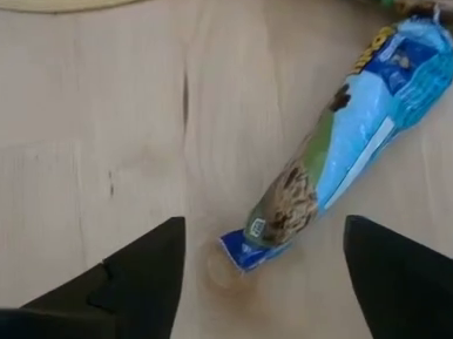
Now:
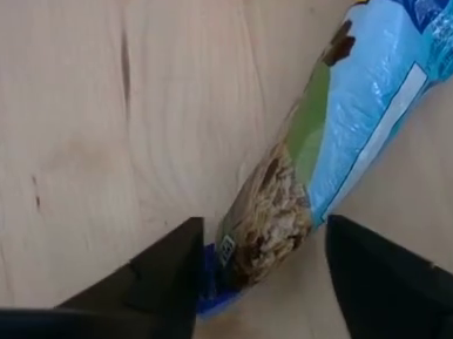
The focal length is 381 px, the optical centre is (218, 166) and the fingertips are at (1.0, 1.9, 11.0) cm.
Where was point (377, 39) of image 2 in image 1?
[364, 98]
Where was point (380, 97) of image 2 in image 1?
[364, 135]
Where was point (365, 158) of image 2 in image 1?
[353, 173]
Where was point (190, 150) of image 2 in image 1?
[229, 160]
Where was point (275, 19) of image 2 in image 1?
[295, 74]
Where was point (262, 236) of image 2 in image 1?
[285, 215]
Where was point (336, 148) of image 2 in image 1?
[335, 164]
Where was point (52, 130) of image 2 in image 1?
[126, 139]
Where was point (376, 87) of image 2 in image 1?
[362, 128]
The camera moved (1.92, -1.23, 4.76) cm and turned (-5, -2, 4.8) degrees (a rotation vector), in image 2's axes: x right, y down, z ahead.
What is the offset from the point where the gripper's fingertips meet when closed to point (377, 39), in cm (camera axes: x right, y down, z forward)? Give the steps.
Same point in image 1: (364, 98)
Lens distortion: small
Without the rotation = (364, 98) rotated by (5, 2, -4.8) degrees = (375, 49)
Shift in y = 49 - 39 = 10 px
Pixels from centre = 49 - 166 = -117 px
Depth = (focal length × move down - pixels from centre × move ahead) / shift = (381 × (-1.23) - (-117) × 4.76) / 10 = (-468.63 - (-556.92)) / 10 = 88.29 / 10 = 8.8 cm
Right of the camera = (x - centre x) × depth / focal length = (377 - 218) × 8.8 / 381 = 3.7 cm
Down from the camera = (y - centre y) × depth / focal length = (39 - 166) × 8.8 / 381 = -2.9 cm
Offset = (right, down, depth) - fingertips = (3.7, -2.9, 8.8) - (1.0, 1.9, 11.0) = (2.7, -4.8, -2.2) cm
Between the fingers? no
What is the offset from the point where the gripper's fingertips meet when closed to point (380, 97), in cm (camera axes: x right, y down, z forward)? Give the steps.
Same point in image 1: (364, 135)
Lens distortion: small
Without the rotation = (364, 135) rotated by (5, 2, -4.8) degrees = (377, 87)
Shift in y = 87 - 97 = -10 px
Pixels from centre = 87 - 166 = -79 px
Depth = (focal length × move down - pixels from centre × move ahead) / shift = (381 × (-1.23) - (-79) × 4.76) / (-10) = (-468.63 - (-376.04)) / (-10) = -92.59 / (-10) = 9.3 cm
Right of the camera = (x - centre x) × depth / focal length = (380 - 218) × 9.3 / 381 = 4.0 cm
Down from the camera = (y - centre y) × depth / focal length = (97 - 166) × 9.3 / 381 = -1.7 cm
Offset = (right, down, depth) - fingertips = (4.0, -1.7, 9.3) - (1.0, 1.9, 11.0) = (3.0, -3.6, -1.7) cm
Between the fingers? no
